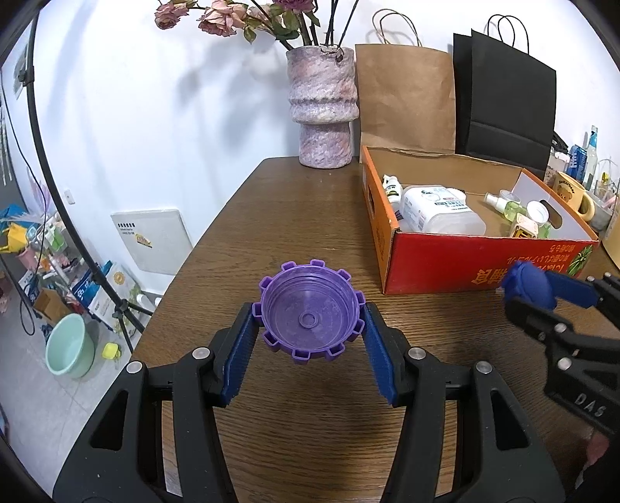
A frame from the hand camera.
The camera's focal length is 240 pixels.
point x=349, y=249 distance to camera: 0.253m
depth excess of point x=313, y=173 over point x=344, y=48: 0.135m
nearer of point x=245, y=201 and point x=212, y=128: Point x=245, y=201
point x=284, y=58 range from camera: 0.396m
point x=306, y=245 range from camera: 0.264m
